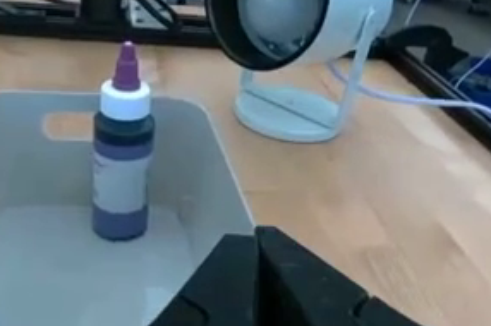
Q1. Should a person facing the camera turn right to look at the purple bottle at x=122, y=117?
A1. Yes.

Q2. Between the purple bottle at x=122, y=117 and the image centre, which has the larger pixel x-coordinate, the object or the centre?
A2. The centre.

